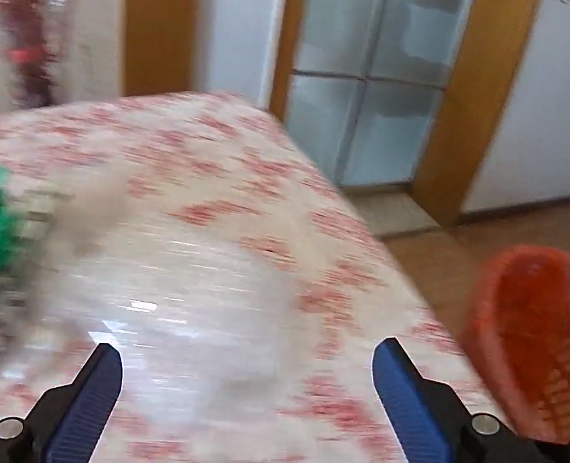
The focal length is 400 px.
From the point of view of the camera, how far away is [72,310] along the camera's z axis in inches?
7.17

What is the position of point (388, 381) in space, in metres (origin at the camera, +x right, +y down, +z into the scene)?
(0.030, 0.042, 0.104)

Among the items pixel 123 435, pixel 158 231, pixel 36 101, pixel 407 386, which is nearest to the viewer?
pixel 407 386

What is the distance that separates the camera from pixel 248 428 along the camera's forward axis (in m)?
0.172

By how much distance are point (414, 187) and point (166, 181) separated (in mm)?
1750

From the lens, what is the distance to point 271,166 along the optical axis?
36.7cm

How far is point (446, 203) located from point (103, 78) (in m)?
1.513

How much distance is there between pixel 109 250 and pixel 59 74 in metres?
0.441

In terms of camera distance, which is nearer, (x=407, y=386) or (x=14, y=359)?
(x=407, y=386)

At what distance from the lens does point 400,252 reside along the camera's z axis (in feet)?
5.129

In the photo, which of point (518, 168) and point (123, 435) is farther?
point (518, 168)

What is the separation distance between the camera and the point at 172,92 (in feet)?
2.816

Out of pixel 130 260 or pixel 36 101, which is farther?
pixel 36 101

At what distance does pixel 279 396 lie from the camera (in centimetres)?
18.8

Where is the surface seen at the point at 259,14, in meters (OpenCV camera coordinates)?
(-0.050, -0.512, 0.834)

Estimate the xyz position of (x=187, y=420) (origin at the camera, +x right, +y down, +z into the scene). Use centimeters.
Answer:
(-4.5, 8.9, 16.8)

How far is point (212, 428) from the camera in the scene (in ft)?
0.549

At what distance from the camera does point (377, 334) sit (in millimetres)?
233

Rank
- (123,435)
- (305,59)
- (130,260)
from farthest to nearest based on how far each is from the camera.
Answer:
(305,59), (130,260), (123,435)

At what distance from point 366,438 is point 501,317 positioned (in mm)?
309

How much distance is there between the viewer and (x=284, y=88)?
0.973 meters

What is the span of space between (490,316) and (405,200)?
5.527ft

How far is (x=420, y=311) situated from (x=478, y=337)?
60 millimetres
